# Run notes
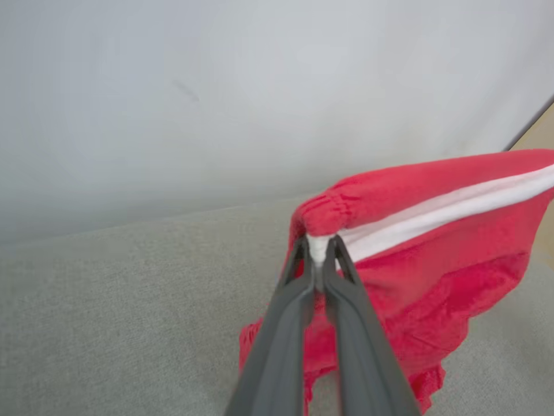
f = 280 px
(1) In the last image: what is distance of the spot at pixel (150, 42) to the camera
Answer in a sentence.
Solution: The distance from the camera to the spot at pixel (150, 42) is 34.3 cm.
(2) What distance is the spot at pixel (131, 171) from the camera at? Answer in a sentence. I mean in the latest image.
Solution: Looking through the camera, the spot at pixel (131, 171) is about 47.0 cm away.
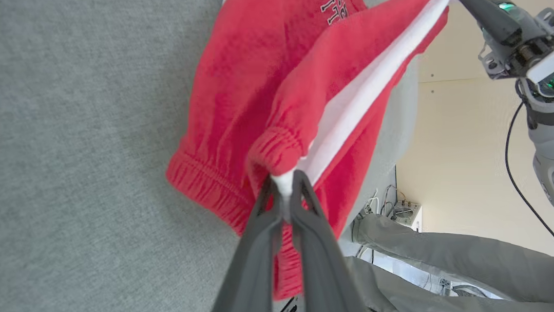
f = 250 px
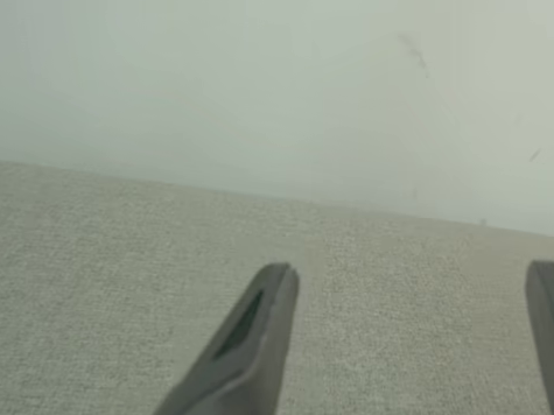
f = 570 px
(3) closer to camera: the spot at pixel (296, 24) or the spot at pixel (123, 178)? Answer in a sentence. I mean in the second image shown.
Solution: The nearer to the camera, of the spot at pixel (296, 24) and the spot at pixel (123, 178), is the spot at pixel (123, 178).
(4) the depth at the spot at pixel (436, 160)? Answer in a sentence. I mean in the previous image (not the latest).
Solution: Relative to the camera, the spot at pixel (436, 160) sits at a depth of 137.4 cm.
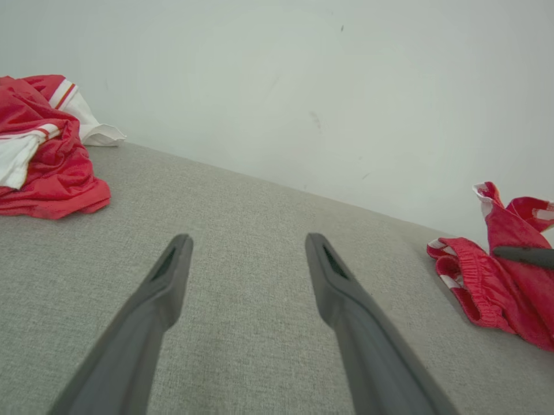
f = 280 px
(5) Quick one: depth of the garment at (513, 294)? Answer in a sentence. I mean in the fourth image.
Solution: Along the camera's viewing axis, the garment at (513, 294) is 28.9 cm out.
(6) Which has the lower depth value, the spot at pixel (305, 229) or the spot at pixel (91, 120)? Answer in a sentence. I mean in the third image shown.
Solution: Between the spot at pixel (305, 229) and the spot at pixel (91, 120), the one more in the foreground is the spot at pixel (305, 229).
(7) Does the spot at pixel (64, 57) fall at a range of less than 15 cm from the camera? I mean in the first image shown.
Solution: nope
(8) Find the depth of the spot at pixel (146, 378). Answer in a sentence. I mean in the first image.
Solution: Measured from the camera, the spot at pixel (146, 378) is 23.2 cm away.
